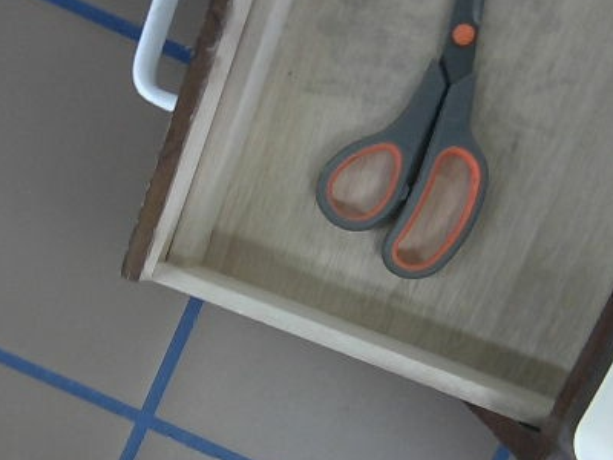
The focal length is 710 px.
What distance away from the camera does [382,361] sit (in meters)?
0.34

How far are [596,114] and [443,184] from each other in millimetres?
81

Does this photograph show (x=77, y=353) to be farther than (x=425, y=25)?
Yes

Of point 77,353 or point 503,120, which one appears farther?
point 77,353

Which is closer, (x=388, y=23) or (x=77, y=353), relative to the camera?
(x=388, y=23)

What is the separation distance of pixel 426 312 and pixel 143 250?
0.473 feet

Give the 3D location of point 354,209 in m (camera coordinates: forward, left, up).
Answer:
(0.358, -0.024, 0.010)

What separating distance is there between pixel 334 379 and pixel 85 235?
0.647 feet

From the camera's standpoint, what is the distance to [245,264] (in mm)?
366

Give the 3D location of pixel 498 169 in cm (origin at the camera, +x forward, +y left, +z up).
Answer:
(36.2, -9.4, 2.9)

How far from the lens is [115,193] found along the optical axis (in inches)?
18.70

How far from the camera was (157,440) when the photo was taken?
47.8 centimetres

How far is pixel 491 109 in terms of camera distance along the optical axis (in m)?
0.36

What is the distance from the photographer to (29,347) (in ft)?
1.55

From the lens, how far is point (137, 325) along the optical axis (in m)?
0.48

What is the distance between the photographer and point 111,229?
0.47 m

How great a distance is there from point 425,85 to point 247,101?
8.8cm

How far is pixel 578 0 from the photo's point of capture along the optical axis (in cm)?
36.1

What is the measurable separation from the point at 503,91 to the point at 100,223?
26.9 centimetres

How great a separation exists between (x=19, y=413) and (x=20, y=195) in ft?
0.50

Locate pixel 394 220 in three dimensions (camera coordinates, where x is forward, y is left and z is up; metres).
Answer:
(0.360, -0.044, 0.005)
